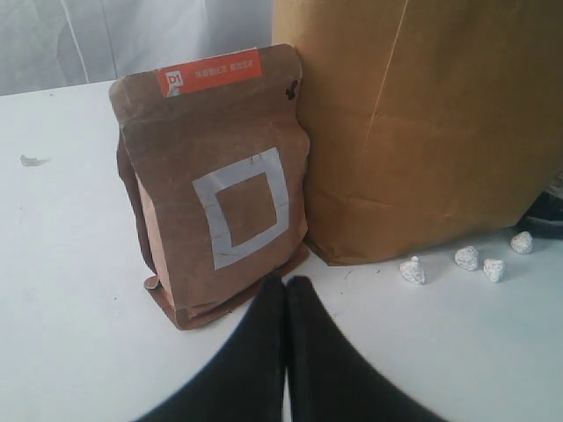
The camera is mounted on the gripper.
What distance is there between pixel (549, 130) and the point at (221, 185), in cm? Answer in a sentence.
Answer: From pixel (549, 130) to the point at (221, 185) it is 21.6 cm.
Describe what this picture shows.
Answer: A brown paper bag with a pale square outline stands on a white surface beside a larger brown object, with a few small whitish lumps to the right and a dark pointed shape in the foreground.
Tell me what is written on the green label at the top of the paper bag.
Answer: The label is red-orange, not green; it starts with "D1".
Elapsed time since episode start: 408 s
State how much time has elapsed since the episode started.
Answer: 408 s
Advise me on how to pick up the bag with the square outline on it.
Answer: Grip it gently by the folded top.
